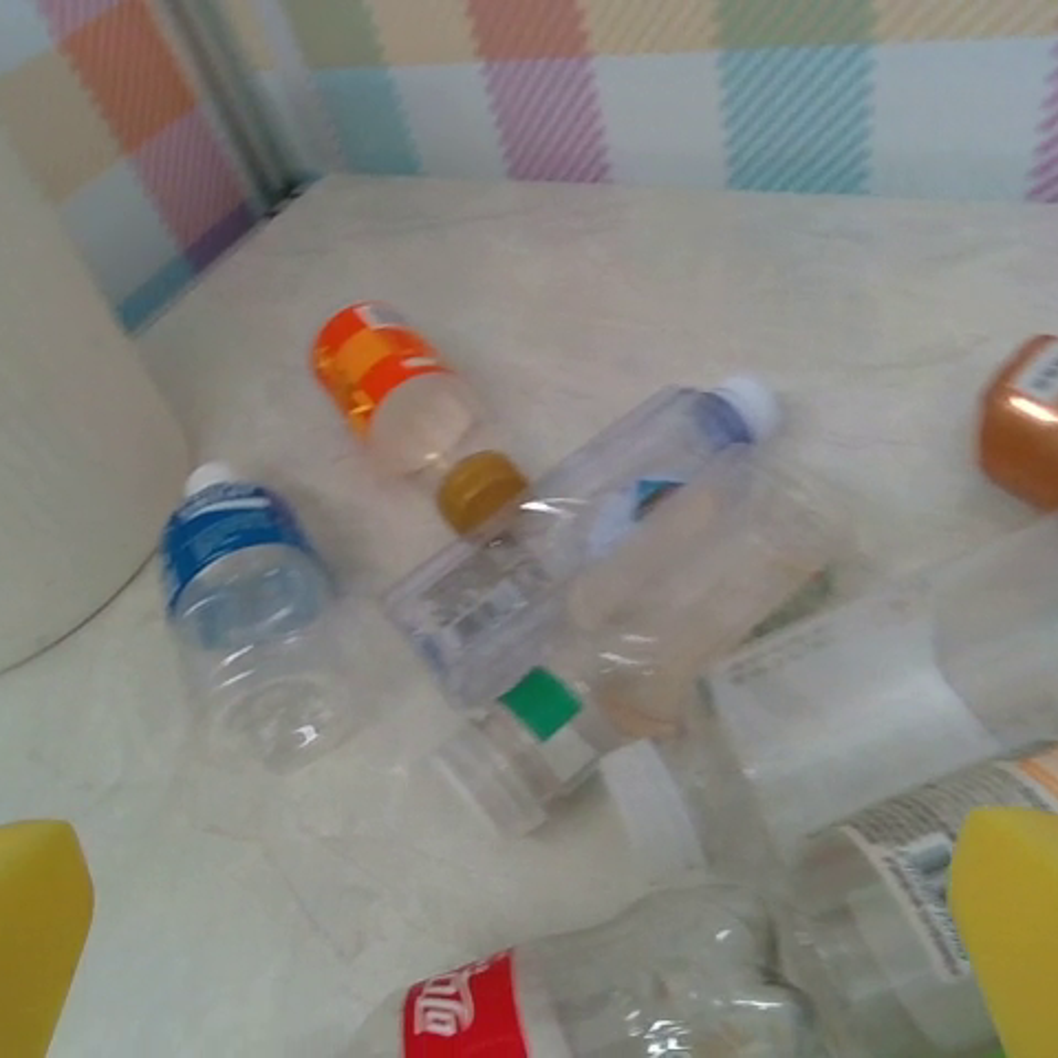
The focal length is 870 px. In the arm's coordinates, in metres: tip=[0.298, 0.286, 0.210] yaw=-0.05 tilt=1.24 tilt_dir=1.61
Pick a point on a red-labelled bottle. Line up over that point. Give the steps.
Red-labelled bottle: pixel (545, 997)
Where the gripper would land: below the image
Offset right in the image ≈ -0.028 m
Offset up in the image ≈ 0.027 m
Image right, in the arm's axes = (cos(yaw), sin(yaw)) = (cos(-0.05), sin(-0.05)) = (0.999, -0.050)
Image up, in the arm's axes = (-sin(yaw), cos(yaw)) = (0.050, 0.999)
Move = offset right · image right + offset up · image up = -0.028 · (0.999, -0.050) + 0.027 · (0.050, 0.999) = (-0.027, 0.028) m
New position = tip + move = (0.298, 0.286) + (-0.027, 0.028) = (0.271, 0.314) m
Length of the move = √((-0.027)² + 0.028²) = 0.039 m
Already lined up (within 0.02 m)? 0.039 ≥ 0.02, so no
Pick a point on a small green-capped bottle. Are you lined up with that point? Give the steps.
Small green-capped bottle: pixel (534, 739)
Where the gripper would land: below the image
Offset right in the image ≈ -0.031 m
Offset up in the image ≈ 0.106 m
Image right, in the arm's axes = (cos(yaw), sin(yaw)) = (cos(-0.05), sin(-0.05)) = (0.999, -0.050)
Image up, in the arm's axes = (-sin(yaw), cos(yaw)) = (0.050, 0.999)
Move = offset right · image right + offset up · image up = -0.031 · (0.999, -0.050) + 0.106 · (0.050, 0.999) = (-0.026, 0.107) m
New position = tip + move = (0.298, 0.286) + (-0.026, 0.107) = (0.272, 0.393) m
Length of the move = √((-0.026)² + 0.107²) = 0.110 m
Lined up (within 0.02 m)? 0.110 ≥ 0.02, so no
